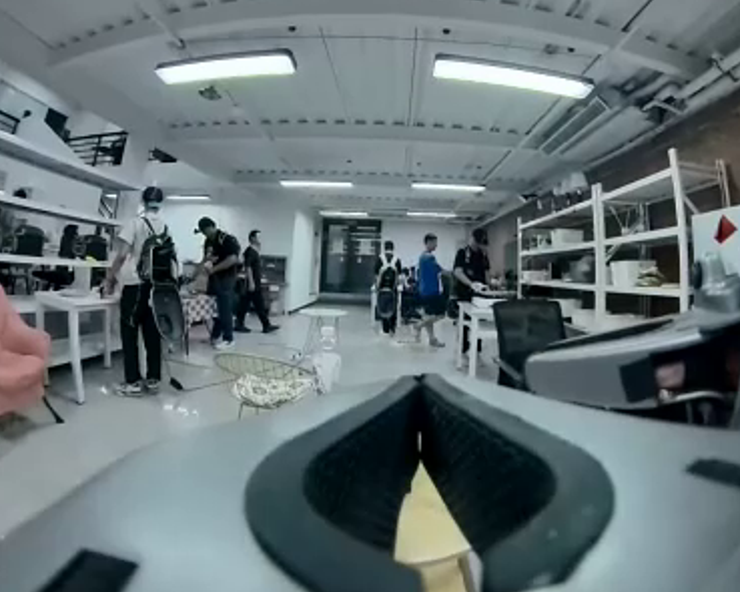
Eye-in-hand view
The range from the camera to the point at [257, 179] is 4.934 m.
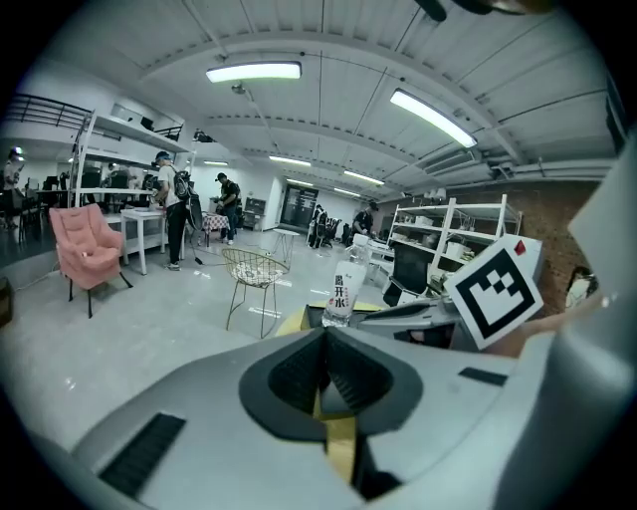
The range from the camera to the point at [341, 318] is 0.313 m.
